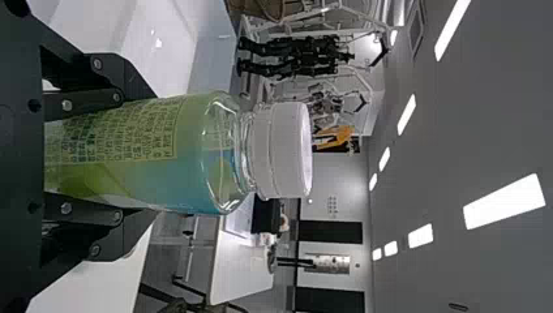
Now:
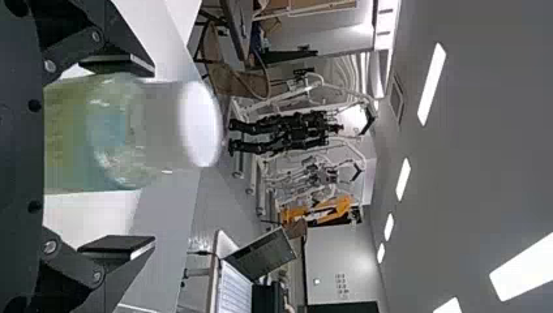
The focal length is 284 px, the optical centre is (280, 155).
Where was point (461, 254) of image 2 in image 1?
[444, 189]
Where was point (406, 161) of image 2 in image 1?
[412, 97]
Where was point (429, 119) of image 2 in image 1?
[446, 55]
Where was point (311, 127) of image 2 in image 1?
[321, 53]
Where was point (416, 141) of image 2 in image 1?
[428, 77]
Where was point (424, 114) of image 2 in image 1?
[441, 49]
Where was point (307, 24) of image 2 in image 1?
out of view
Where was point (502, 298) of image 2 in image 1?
[469, 227]
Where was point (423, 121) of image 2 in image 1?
[438, 57]
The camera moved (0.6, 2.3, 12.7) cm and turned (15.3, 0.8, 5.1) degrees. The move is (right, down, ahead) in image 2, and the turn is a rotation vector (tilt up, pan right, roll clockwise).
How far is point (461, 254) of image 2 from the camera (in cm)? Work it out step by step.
Match in image 1: (444, 189)
Lens distortion: small
Without the rotation = (444, 189) rotated by (-15.3, -0.8, -5.1) degrees = (455, 254)
Disparity in x = 455 - 461 = -6 px, too small to triangulate
Depth by eye ~ 338.9 cm
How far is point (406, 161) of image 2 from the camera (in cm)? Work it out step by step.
Match in image 1: (412, 97)
Lens distortion: small
Without the rotation = (412, 97) rotated by (-15.3, -0.8, -5.1) degrees = (402, 163)
Disparity in x = 402 - 406 = -4 px, too small to triangulate
Depth by eye ~ 488.0 cm
